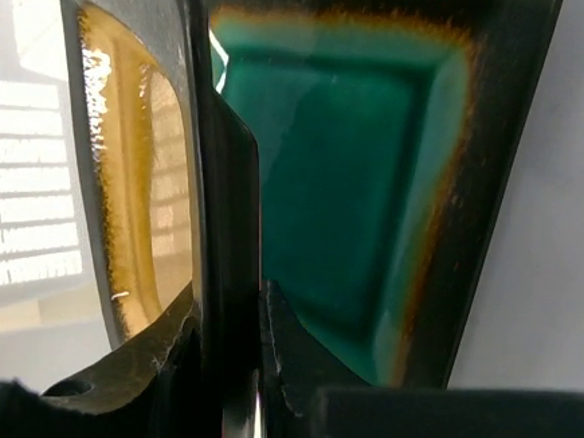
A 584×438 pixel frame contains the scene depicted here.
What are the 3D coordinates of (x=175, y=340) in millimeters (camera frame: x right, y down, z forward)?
(-21, 22, 94)

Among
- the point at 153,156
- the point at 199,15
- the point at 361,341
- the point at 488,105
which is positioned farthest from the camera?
the point at 361,341

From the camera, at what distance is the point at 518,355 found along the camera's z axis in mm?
199

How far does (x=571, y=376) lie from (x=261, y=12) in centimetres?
20.2

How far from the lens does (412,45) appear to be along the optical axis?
0.204 m

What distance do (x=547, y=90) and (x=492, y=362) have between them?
0.101 metres

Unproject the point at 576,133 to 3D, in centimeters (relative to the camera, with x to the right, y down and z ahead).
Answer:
(9.5, -2.8, 18.1)

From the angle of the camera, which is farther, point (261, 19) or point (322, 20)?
point (261, 19)

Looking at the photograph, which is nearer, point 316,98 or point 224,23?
point 316,98

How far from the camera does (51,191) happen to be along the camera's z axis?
0.361m

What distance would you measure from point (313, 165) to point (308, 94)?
3.3 cm

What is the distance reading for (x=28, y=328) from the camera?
0.331m

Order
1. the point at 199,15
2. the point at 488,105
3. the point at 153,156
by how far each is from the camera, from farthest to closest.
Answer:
the point at 153,156 > the point at 488,105 > the point at 199,15

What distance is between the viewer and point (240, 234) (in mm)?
122

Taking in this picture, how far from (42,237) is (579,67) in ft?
1.057

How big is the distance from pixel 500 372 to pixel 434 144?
9.0 centimetres

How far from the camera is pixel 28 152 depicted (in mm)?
351

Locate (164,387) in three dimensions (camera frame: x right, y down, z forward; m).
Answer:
(-0.018, 0.024, 0.072)

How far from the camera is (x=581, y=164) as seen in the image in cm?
18.1

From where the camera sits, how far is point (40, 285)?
344 millimetres

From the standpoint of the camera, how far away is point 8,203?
0.333 meters

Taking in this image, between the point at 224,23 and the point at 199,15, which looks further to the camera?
the point at 224,23
